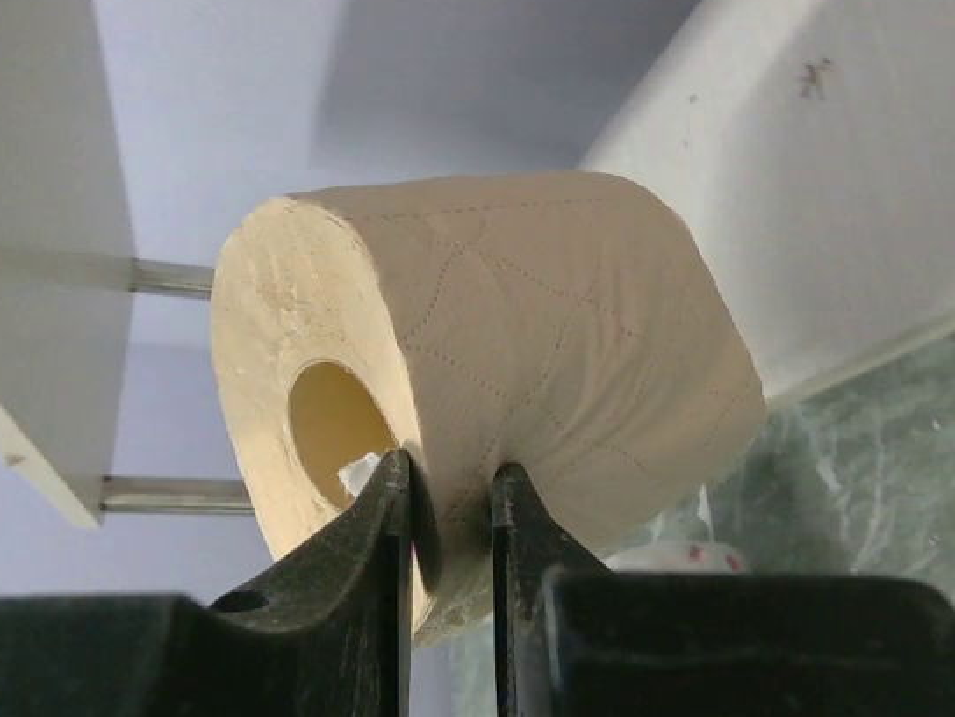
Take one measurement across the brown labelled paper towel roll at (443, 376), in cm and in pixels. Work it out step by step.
Physical size ≈ 13.3 cm
Endpoints: (245, 473), (698, 252)
Size in pixels = √((698 − 245)² + (473 − 252)²) = 504 px
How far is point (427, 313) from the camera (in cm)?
12.4
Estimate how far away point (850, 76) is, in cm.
24.2
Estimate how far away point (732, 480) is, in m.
0.378
